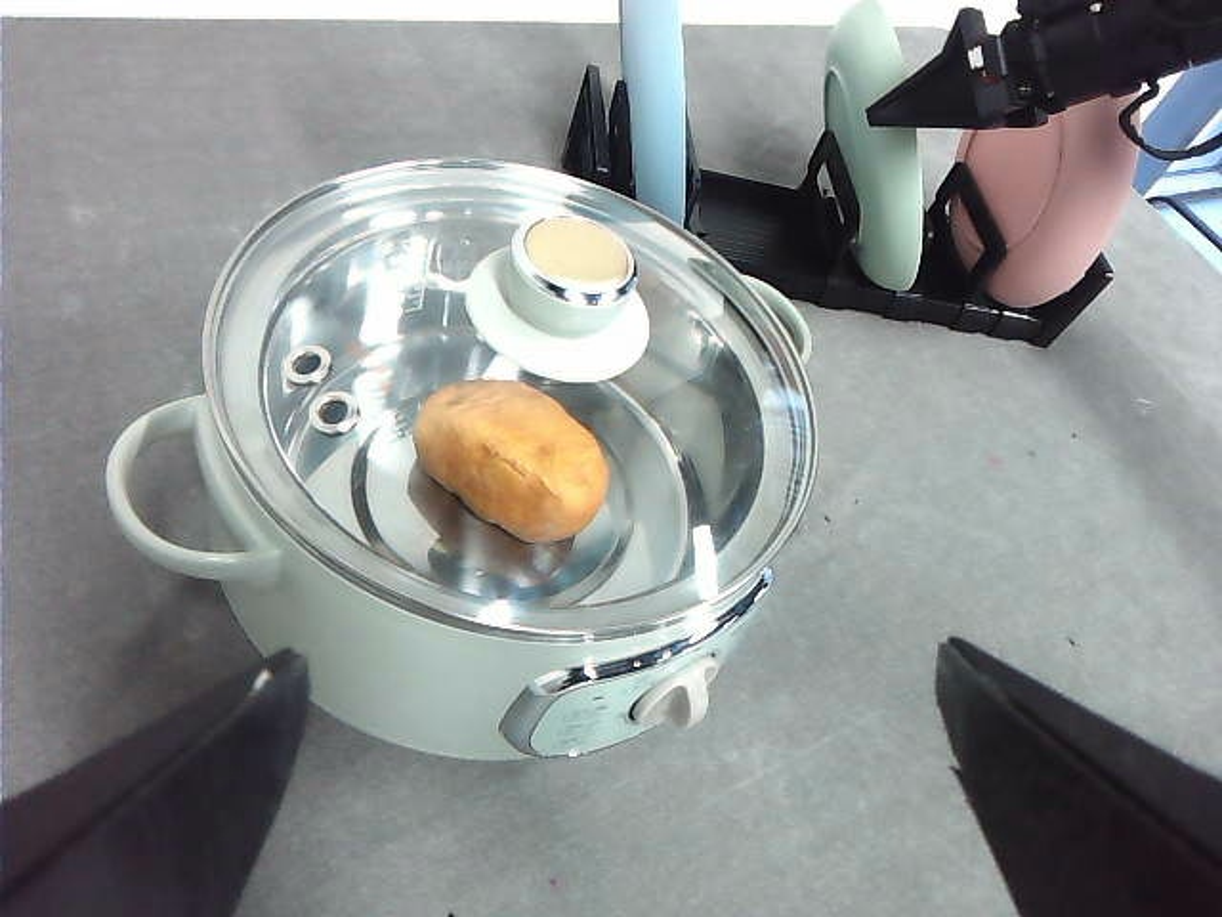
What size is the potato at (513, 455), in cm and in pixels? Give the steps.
Real size ≈ 8.9 cm
Edges: (437, 392), (590, 519)
Size in pixels = √((590 - 437)² + (519 - 392)²) = 199 px
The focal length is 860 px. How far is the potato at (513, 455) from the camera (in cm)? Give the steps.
Distance = focal length · real size / size in pixels = 860 · 8.9 / 199 = 38.5 cm
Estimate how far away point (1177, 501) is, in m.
0.650
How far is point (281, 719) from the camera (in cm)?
9.9
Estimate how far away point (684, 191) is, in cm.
54.1
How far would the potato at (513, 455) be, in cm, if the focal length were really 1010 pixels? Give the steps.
Distance = focal length · real size / size in pixels = 1010 · 8.9 / 199 = 45.2 cm
